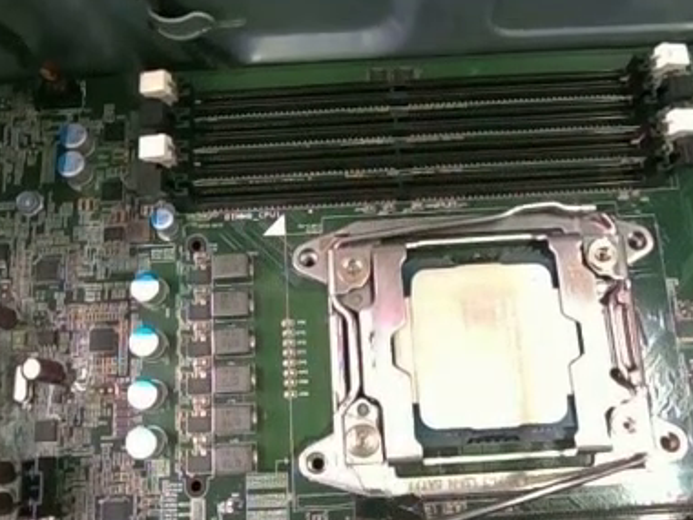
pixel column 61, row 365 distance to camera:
0.20 m
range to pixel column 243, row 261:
0.20 m
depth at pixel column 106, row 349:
0.20 m
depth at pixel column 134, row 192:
0.21 m
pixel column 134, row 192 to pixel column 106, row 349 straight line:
0.05 m
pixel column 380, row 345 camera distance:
0.19 m
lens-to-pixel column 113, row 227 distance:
0.21 m
